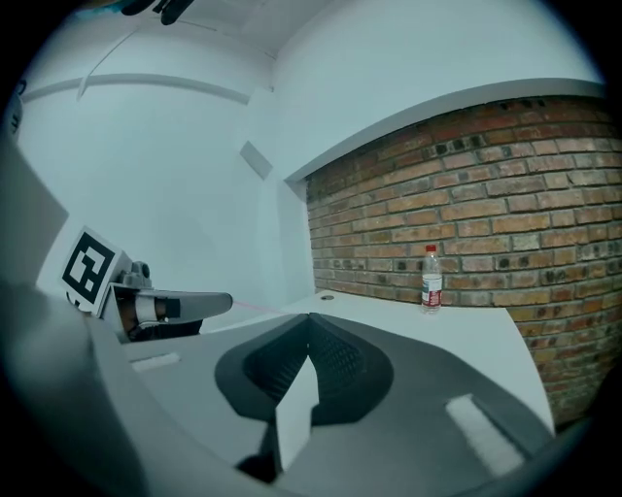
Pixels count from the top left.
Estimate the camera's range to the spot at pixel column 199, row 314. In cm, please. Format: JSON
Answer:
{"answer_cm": 12.8}
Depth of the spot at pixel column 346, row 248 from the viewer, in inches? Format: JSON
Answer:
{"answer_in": 27.6}
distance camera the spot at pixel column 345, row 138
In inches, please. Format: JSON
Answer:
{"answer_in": 19.2}
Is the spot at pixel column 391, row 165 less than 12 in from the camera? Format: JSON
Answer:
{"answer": false}
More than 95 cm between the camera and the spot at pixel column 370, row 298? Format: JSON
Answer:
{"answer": false}
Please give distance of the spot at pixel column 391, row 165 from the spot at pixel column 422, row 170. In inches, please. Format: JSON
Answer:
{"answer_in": 5.0}
